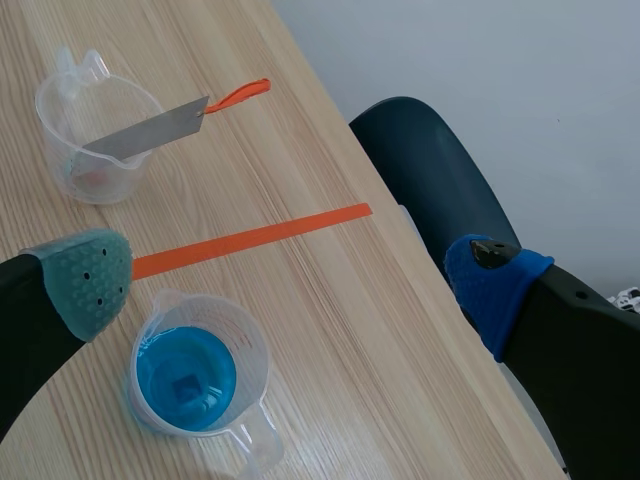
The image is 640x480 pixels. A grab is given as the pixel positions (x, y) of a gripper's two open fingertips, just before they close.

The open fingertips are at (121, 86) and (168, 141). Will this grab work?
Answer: No

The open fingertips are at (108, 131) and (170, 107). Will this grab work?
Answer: Yes

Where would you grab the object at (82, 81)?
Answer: [[139, 80], [252, 123]]

